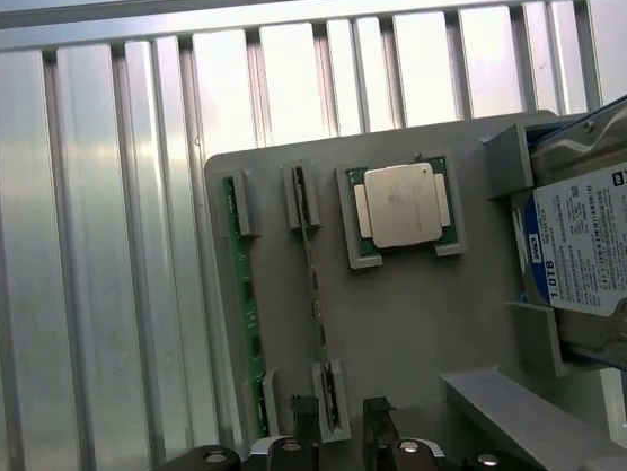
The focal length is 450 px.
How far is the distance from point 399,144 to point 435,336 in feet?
0.363

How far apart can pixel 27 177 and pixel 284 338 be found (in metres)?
0.175

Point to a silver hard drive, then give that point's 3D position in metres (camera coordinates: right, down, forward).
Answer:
(607,247), at (0.116, 0.005, 0.172)

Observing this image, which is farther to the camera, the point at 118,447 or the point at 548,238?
the point at 118,447

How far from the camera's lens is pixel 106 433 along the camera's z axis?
0.817ft

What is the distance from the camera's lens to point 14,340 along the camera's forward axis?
251mm

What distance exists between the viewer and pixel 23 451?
0.248 m

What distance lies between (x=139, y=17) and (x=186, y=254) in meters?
0.143

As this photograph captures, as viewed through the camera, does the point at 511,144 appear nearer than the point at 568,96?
Yes

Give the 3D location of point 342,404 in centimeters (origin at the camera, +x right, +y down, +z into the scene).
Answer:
(1.5, 8.6, 22.4)

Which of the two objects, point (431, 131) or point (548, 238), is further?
point (431, 131)

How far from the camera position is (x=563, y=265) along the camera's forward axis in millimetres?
203

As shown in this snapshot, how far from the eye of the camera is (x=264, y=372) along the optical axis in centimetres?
24.0

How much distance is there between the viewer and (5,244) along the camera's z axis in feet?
0.833

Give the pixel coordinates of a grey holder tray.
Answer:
[411, 320]

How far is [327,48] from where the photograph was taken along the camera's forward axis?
267 millimetres

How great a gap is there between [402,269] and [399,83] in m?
0.111

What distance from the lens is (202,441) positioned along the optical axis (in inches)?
9.85

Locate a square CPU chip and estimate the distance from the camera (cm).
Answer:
(403,205), 23.8 cm

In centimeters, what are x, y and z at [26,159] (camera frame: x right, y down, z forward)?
(-16.6, -4.4, 25.7)
